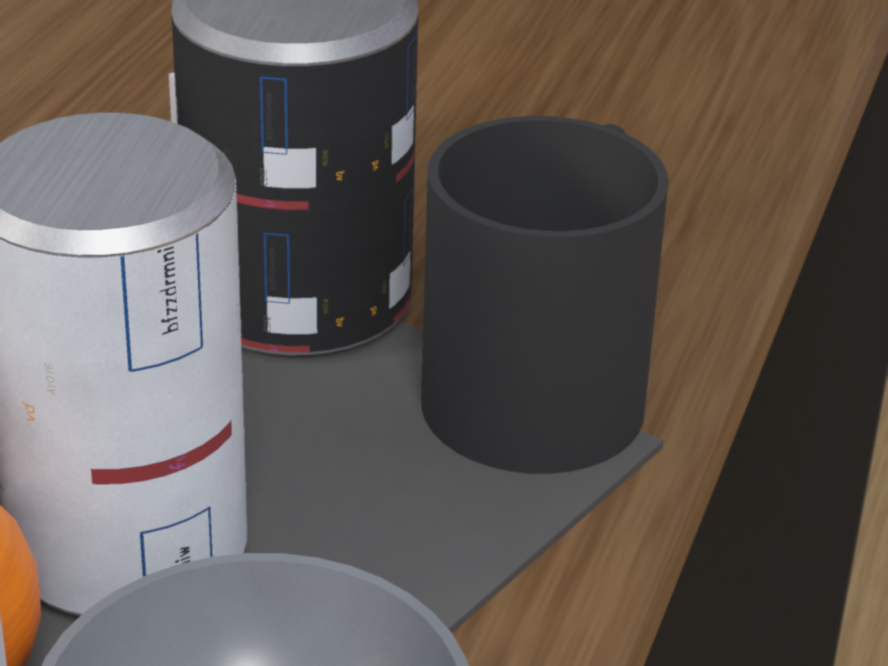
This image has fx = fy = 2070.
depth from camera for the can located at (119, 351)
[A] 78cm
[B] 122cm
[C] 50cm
C
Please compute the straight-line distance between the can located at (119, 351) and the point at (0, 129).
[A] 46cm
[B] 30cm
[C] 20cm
B
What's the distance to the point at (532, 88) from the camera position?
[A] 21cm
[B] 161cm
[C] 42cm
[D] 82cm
D
